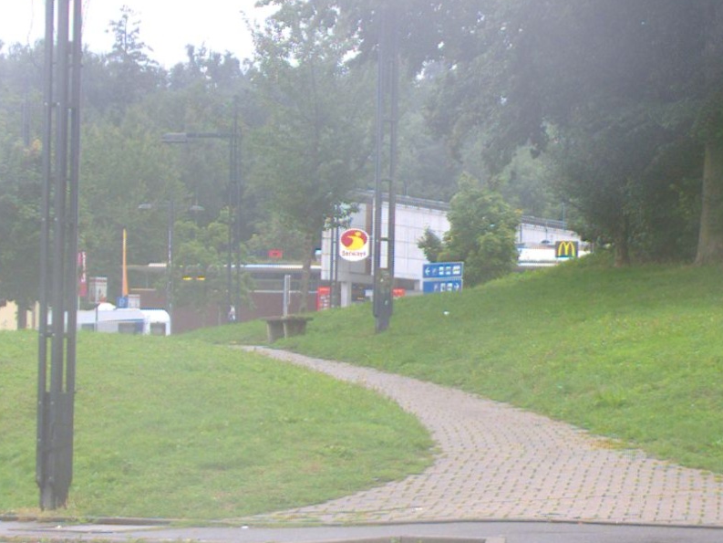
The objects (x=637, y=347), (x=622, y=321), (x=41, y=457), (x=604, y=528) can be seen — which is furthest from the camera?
(x=622, y=321)

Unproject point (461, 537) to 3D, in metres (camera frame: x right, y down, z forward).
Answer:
(0.62, 1.62, 19.23)

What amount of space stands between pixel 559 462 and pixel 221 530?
4.75 metres

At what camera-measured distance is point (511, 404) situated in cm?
3251

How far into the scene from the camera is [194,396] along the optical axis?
1084 inches

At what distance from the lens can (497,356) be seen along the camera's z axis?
3860 centimetres

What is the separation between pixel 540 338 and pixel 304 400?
1214 cm

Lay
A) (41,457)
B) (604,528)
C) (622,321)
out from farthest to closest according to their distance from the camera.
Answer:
1. (622,321)
2. (41,457)
3. (604,528)

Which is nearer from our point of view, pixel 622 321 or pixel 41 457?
pixel 41 457

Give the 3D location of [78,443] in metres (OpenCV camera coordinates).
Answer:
(-2.10, 1.27, 23.15)

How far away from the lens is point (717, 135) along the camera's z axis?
47206 mm

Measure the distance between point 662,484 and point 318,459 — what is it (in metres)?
3.13

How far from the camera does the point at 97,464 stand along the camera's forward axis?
25225 mm

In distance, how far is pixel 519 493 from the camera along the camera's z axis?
23.0 metres

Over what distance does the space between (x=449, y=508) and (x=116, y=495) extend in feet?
9.86

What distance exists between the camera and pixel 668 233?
50.3 metres

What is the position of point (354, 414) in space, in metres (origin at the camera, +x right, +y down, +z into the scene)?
(-0.06, 1.23, 26.95)

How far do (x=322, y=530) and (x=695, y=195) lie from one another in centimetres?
3056

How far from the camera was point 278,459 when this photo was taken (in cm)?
2494

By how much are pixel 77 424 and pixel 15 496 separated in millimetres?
1472

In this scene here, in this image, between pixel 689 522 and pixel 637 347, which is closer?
pixel 689 522

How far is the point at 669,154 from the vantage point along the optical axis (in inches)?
2004
